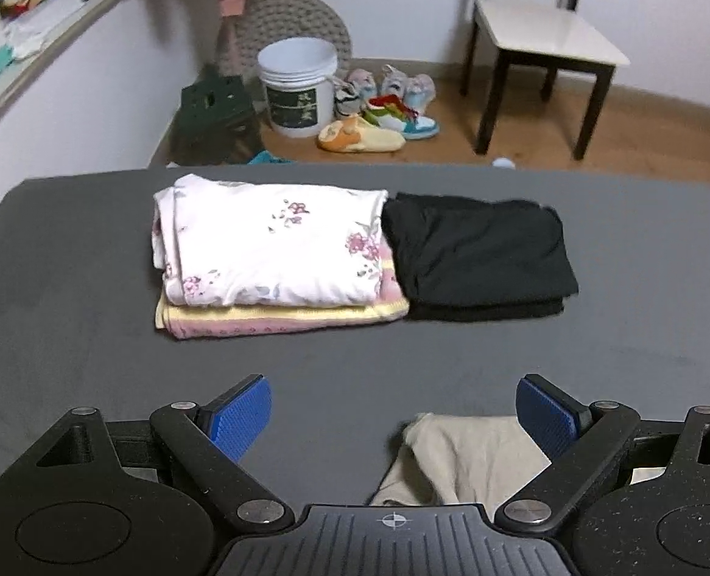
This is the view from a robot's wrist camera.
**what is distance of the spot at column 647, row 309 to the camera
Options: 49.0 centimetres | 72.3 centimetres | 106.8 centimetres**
49.0 centimetres

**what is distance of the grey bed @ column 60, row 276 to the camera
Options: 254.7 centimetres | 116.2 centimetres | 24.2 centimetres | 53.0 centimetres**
53.0 centimetres

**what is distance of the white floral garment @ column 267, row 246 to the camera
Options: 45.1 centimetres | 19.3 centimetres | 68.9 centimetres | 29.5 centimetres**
45.1 centimetres

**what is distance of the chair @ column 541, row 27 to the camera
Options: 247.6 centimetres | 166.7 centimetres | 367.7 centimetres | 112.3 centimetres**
112.3 centimetres

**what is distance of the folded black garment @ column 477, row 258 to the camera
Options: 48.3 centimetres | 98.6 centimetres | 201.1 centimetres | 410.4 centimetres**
48.3 centimetres

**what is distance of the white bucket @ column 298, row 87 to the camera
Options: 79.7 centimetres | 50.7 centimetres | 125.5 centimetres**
125.5 centimetres

